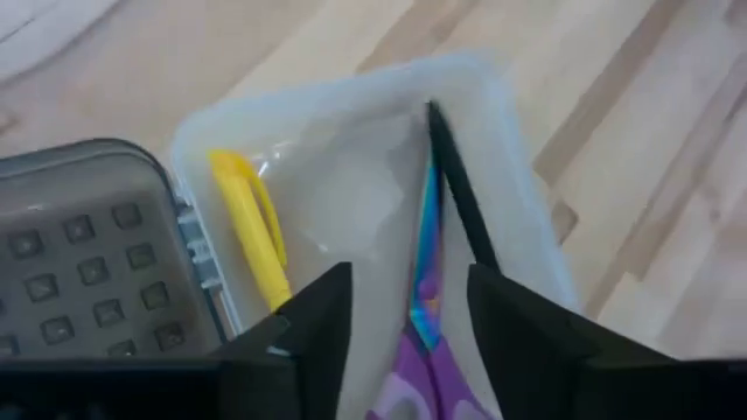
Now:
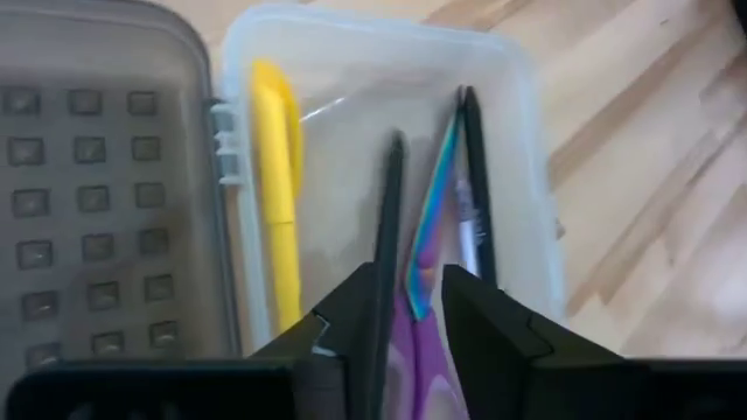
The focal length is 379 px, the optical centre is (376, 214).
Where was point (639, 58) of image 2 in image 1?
[637, 0]
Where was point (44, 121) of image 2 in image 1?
[49, 257]
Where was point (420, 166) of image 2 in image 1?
[406, 196]
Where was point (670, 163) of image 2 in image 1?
[696, 107]
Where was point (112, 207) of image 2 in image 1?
[125, 315]
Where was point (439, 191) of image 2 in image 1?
[428, 220]
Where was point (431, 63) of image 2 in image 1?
[394, 88]
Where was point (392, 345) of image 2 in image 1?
[410, 382]
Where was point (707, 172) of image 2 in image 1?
out of view
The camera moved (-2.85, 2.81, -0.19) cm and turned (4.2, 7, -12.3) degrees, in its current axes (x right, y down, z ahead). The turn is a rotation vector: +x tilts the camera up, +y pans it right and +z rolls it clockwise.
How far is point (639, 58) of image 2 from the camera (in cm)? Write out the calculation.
In image 1: (637, 0)
Lens distortion: small
Corrected for the turn = (637, 0) rotated by (-4.2, -7, 12.3) degrees = (599, 98)
Parallax in x = 599 - 639 = -40 px
Pixels from centre = 599 - 376 = 223 px
Depth = (focal length * move right - pixels from centre * move ahead) / parallax = (379 * (-2.85) - 223 * (-0.19)) / (-40) = (-1080.15 - (-42.37)) / (-40) = -1037.78 / (-40) = 25.9 cm
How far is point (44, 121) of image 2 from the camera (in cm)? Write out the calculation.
In image 1: (49, 257)
Lens distortion: small
Corrected for the turn = (49, 257) rotated by (-4.2, -7, 12.3) degrees = (-49, 207)
Parallax in x = -49 - 44 = -93 px
Pixels from centre = -49 - 376 = -425 px
Depth = (focal length * move right - pixels from centre * move ahead) / parallax = (379 * (-2.85) - (-425) * (-0.19)) / (-93) = (-1080.15 - 80.75) / (-93) = -1160.9 / (-93) = 12.5 cm
